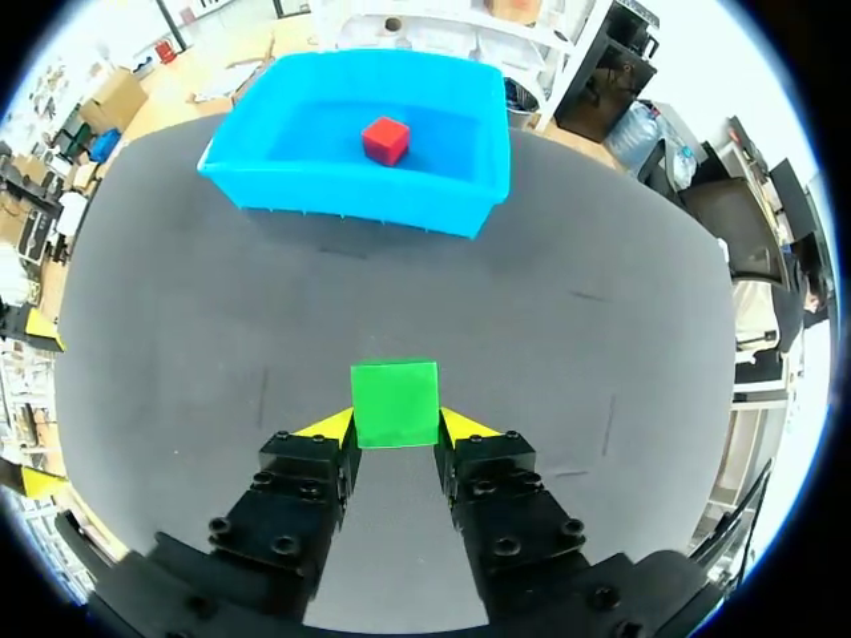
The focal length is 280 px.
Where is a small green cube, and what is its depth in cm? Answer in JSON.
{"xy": [394, 400], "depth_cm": 10.3}
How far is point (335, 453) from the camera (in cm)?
7.4
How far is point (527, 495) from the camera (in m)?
0.061
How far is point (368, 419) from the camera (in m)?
0.101
